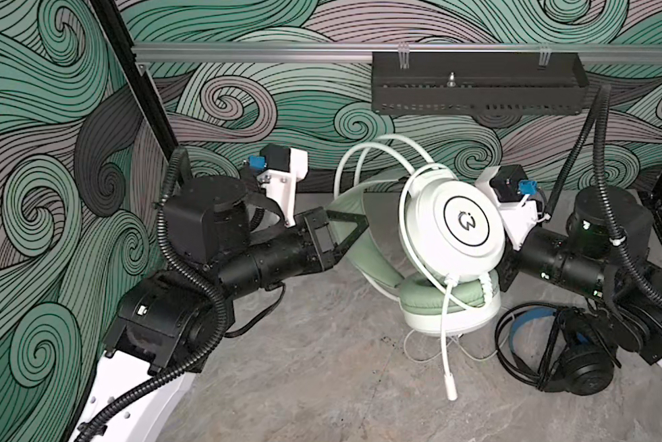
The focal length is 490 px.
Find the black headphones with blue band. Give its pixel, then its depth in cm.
(569, 366), 86.7 cm
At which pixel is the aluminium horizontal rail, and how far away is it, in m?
(144, 55), 0.972 m
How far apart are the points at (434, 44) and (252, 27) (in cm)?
36.2
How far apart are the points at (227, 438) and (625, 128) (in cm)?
107.0
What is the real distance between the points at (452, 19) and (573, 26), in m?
0.237
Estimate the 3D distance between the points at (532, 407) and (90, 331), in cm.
81.2
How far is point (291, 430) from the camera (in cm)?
86.5
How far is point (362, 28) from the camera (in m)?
0.970
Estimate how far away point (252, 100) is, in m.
1.089
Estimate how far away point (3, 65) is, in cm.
69.5
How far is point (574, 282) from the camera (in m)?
0.526
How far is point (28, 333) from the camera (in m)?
0.744
